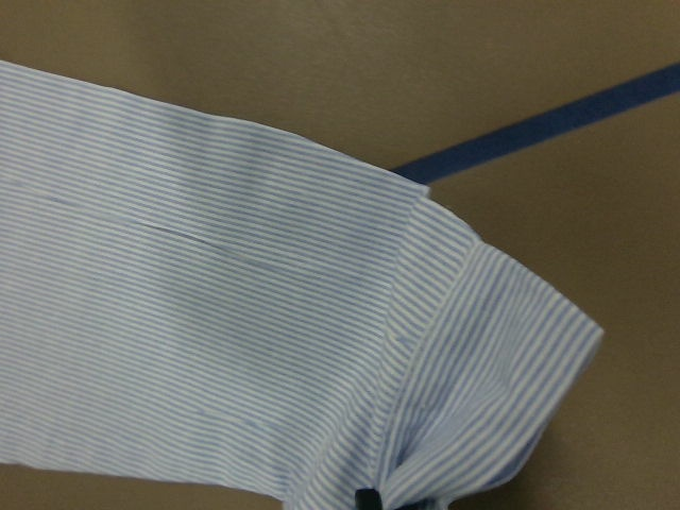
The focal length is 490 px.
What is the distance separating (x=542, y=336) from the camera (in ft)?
0.506

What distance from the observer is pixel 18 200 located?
212mm

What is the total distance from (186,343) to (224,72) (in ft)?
0.368

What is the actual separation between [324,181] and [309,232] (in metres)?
0.021

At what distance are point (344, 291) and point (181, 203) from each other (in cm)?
7.7

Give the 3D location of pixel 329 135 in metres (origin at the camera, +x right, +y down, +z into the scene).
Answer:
(-0.005, -0.047, 0.195)

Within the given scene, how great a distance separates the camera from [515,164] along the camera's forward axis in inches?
7.30

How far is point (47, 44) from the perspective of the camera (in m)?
0.209

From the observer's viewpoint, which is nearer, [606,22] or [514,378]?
[514,378]

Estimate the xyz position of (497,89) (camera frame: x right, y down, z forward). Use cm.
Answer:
(5.9, -6.2, 18.6)

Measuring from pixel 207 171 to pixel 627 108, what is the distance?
0.162 meters

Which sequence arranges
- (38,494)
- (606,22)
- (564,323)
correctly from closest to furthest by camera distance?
(564,323) → (606,22) → (38,494)

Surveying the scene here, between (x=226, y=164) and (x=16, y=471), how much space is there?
0.165 meters

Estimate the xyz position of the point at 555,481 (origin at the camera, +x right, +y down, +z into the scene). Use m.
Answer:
(0.081, 0.086, 0.185)

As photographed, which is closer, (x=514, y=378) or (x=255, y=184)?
(x=514, y=378)

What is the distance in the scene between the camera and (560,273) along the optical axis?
18.4 centimetres

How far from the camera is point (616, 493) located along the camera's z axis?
0.183m

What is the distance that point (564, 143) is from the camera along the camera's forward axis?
0.183 meters

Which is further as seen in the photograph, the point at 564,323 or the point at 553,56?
the point at 553,56

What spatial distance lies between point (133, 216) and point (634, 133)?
0.650ft

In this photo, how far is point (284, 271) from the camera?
0.646 ft

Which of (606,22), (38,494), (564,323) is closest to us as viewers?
(564,323)

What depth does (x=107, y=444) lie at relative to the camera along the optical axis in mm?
209
